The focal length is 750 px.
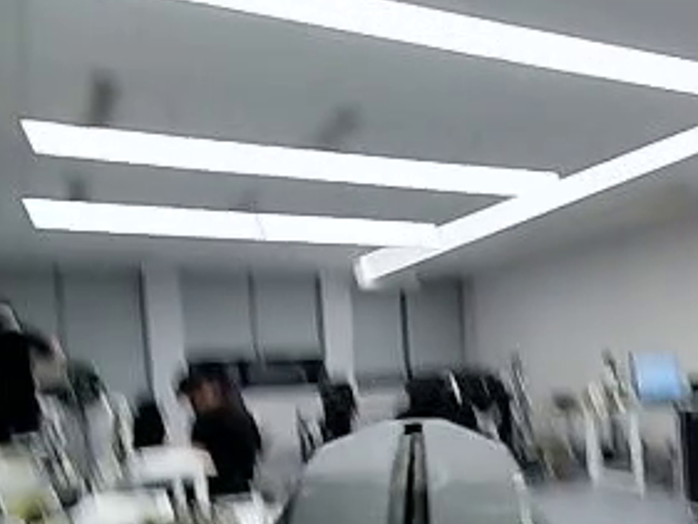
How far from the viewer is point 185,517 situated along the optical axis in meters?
1.547

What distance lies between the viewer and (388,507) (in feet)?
0.243

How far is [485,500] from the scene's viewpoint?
7.3 centimetres

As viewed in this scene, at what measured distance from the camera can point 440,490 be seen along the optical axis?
75 millimetres

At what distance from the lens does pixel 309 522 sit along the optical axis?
0.073m
